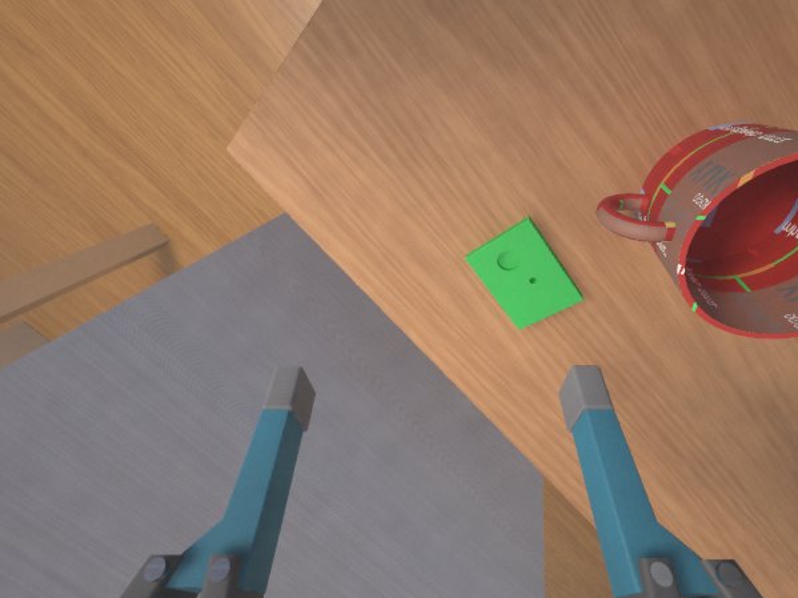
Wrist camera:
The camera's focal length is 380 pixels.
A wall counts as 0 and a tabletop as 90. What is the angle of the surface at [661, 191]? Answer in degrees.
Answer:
1°
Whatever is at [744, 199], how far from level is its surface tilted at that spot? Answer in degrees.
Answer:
0°
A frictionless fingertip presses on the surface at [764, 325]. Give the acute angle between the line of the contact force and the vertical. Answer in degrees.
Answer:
90°
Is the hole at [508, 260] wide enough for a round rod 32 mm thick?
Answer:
nope
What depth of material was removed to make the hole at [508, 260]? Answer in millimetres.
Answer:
4 mm
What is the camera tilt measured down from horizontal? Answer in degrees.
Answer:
55°
